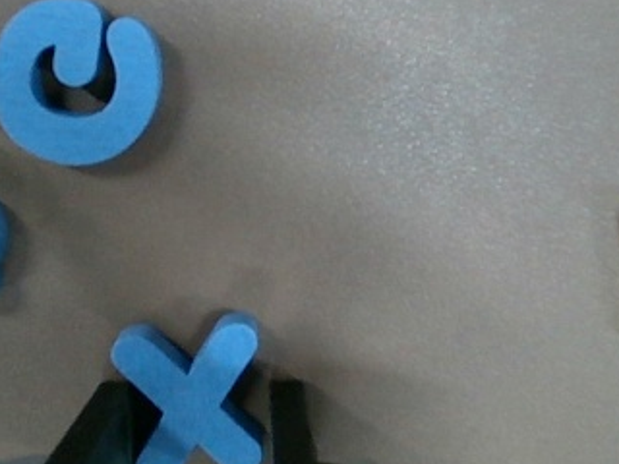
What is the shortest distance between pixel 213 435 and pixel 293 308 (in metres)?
0.030

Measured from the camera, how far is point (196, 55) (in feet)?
0.466

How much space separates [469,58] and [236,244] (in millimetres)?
59

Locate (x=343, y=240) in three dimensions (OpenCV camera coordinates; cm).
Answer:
(0.7, 0.1, 15.4)

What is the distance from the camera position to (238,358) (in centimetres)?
14.9

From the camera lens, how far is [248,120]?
14.6 centimetres

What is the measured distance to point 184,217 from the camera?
14.9 cm

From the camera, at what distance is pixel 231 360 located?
0.490 feet

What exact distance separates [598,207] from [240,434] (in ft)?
0.281

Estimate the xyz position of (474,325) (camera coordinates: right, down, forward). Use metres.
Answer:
(0.034, 0.019, 0.161)

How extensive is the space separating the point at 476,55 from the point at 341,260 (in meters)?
0.049

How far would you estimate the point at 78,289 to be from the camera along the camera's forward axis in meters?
0.150

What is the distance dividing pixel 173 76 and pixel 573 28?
80 mm

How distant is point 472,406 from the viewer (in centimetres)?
16.5

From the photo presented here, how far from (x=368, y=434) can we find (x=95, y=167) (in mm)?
79

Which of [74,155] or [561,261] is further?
[561,261]

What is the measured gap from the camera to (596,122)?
154 mm

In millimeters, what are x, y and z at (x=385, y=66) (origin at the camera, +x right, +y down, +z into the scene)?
(15, -33, 147)

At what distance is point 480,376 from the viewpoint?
0.536 feet
